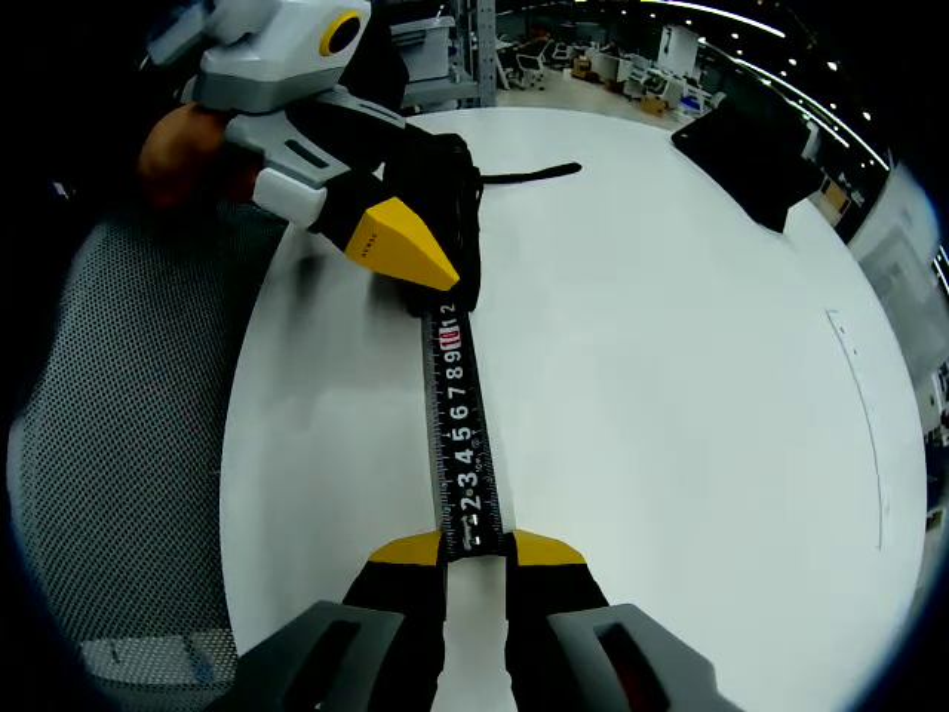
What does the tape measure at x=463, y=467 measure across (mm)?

23 mm or so.

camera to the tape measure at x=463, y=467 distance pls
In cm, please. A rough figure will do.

I'd say 12 cm.

